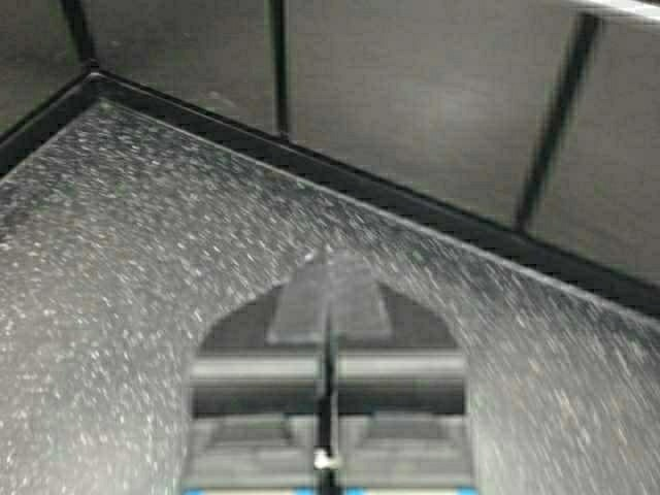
From where this photo was taken, how far away is the surface at <146, 34>, in metres? Number only.
=> 1.33
How far is the surface at <613, 294> from where the picture was taken, in metres? Number only.
=> 1.19
Give the depth of the surface at <27, 112> relative to the camera. Report lengths in metres. Number only.
=> 1.48
